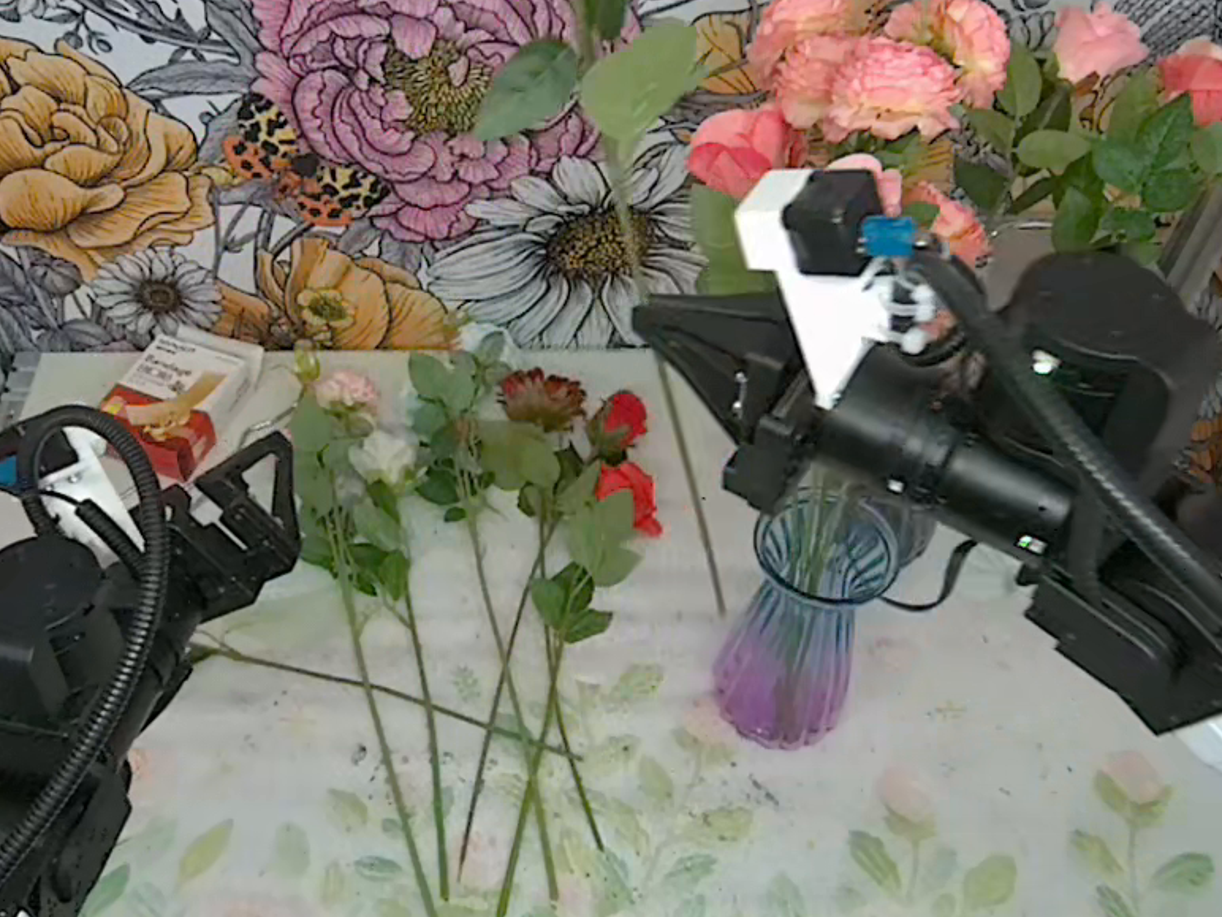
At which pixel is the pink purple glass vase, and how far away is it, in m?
(784, 667), 0.870 m
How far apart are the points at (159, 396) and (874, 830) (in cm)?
74.1
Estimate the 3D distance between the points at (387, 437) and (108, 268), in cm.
34.8
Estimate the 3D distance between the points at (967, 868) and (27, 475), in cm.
71.6
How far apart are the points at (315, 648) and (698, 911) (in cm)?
37.4
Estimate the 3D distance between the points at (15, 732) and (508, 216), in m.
0.739
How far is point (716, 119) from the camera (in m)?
0.767
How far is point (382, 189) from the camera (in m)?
1.125
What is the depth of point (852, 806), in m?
0.932
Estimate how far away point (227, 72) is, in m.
1.028
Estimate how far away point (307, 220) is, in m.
1.149
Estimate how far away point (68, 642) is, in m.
0.527
